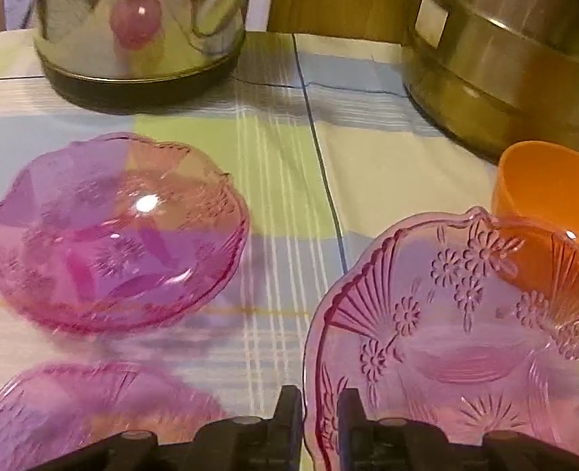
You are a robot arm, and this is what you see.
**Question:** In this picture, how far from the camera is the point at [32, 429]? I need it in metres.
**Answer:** Approximately 0.230 metres.

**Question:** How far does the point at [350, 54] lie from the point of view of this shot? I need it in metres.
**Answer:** 0.594 metres or so.

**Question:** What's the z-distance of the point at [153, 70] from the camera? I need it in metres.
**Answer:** Roughly 0.435 metres.

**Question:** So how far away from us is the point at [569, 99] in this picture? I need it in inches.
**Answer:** It's 16.2 inches away.

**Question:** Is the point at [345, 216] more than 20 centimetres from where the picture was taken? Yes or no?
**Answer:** yes

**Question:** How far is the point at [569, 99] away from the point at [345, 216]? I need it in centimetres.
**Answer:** roughly 24.3 centimetres

